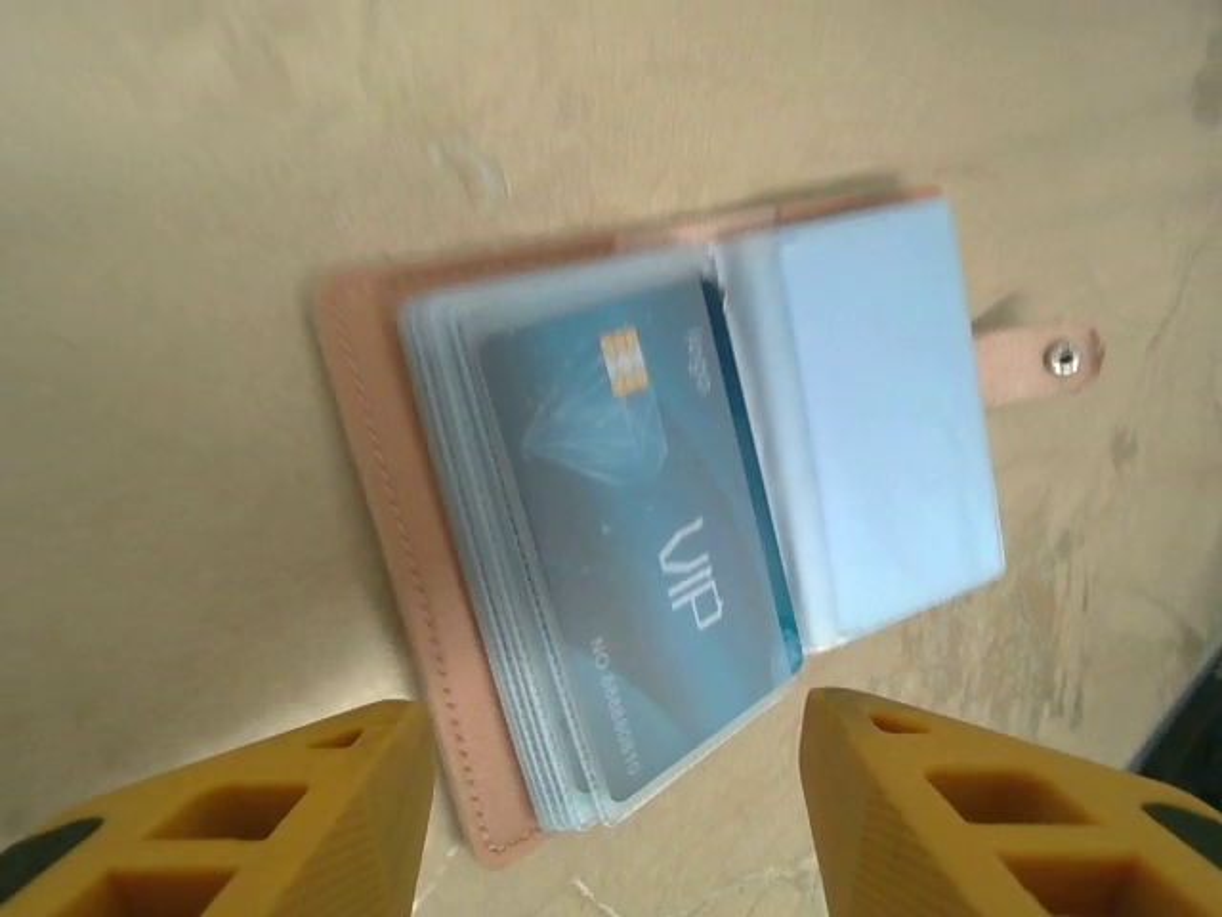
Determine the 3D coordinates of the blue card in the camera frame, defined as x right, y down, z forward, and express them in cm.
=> (0.3, -1.0, 13.3)
